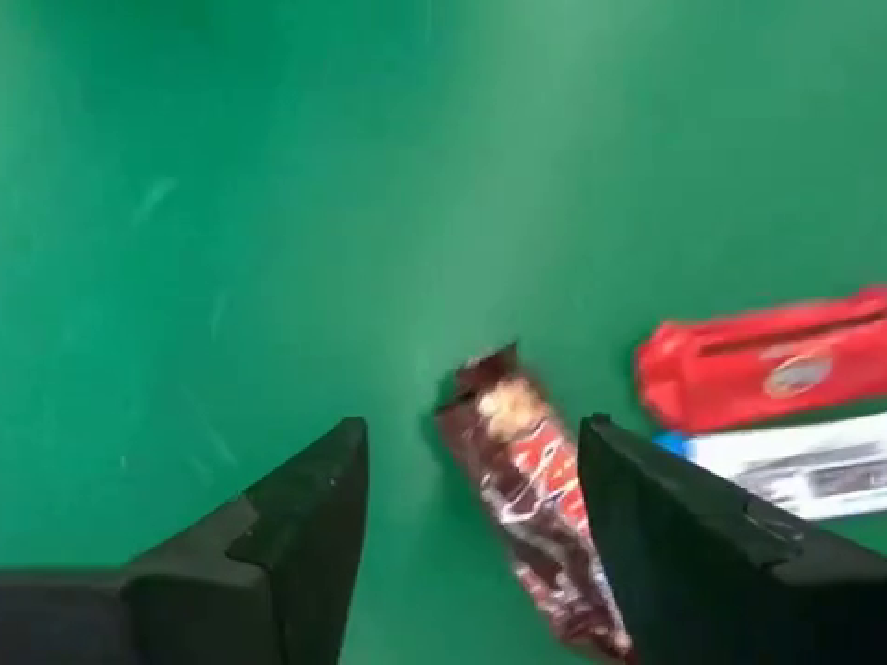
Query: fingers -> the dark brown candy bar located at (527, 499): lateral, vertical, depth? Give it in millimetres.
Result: The dark brown candy bar located at (527, 499) is 17 millimeters to the right, 36 millimeters down and 34 millimeters forward.
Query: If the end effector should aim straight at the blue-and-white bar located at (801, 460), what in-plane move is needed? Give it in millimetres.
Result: 101 millimeters to the right and 38 millimeters down, roughly.
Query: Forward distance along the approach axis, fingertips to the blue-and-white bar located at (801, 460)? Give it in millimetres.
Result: 55 millimeters from the fingertips.
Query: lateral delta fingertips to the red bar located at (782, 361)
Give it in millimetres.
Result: 98 millimeters to the right.
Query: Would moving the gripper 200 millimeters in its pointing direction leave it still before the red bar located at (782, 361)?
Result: nope
